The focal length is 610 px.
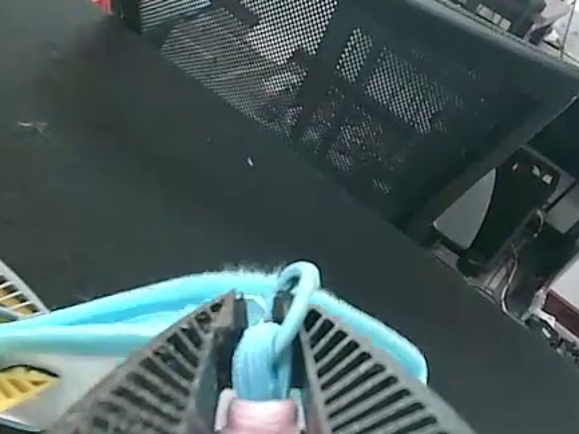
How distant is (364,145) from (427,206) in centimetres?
9.0

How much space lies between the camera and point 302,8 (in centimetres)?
55.7

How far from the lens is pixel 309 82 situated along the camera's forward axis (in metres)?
0.599

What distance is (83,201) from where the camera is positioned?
43.2cm

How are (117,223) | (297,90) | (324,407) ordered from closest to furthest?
(324,407) < (117,223) < (297,90)

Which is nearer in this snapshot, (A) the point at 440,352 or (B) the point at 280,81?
(A) the point at 440,352

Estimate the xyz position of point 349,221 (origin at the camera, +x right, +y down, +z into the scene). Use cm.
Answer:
(5.2, 0.4, 51.6)

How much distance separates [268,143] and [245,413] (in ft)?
1.485

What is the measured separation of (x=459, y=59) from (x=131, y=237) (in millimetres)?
308

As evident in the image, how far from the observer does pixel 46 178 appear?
43.5 cm

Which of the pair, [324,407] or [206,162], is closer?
[324,407]

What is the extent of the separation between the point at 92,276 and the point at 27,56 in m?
0.251

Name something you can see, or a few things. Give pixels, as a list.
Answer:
- black mesh panel (333, 74)

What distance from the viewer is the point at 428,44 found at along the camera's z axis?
518 millimetres

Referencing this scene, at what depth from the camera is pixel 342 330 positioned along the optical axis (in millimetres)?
111

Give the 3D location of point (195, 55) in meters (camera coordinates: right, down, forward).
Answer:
(-0.102, -0.175, 0.655)

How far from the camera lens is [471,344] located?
0.457m

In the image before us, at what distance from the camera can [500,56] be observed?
493 millimetres
